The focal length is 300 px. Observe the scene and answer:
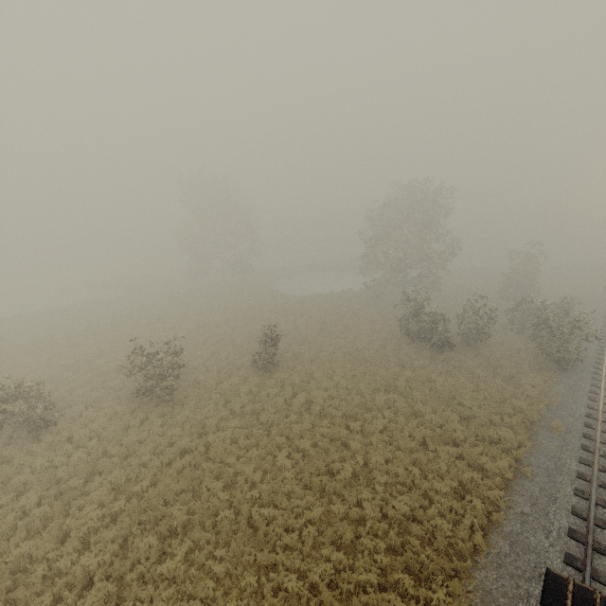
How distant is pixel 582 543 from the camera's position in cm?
898

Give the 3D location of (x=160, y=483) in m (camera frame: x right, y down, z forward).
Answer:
(-5.72, 7.24, 12.16)

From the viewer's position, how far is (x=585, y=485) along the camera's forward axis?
11039mm

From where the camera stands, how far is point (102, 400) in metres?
17.6

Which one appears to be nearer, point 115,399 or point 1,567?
point 1,567

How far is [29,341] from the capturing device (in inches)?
1018

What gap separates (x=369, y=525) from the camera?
995 cm

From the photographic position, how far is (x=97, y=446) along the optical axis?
1355 centimetres

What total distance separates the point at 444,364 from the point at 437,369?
46.7 inches

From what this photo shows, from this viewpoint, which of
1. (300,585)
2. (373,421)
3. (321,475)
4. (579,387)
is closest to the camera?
(300,585)

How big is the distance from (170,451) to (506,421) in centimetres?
1604

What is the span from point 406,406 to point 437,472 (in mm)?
4473

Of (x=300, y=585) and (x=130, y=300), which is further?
(x=130, y=300)

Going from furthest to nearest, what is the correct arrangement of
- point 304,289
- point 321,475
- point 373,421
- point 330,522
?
point 304,289 → point 373,421 → point 321,475 → point 330,522

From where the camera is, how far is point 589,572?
8.07 m

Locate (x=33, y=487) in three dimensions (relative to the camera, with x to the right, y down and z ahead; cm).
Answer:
(-1043, 713, 1173)

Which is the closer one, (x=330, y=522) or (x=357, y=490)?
(x=330, y=522)

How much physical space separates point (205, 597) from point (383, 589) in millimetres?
4960

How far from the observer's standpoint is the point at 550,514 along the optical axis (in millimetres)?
10039

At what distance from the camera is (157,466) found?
12.9 metres
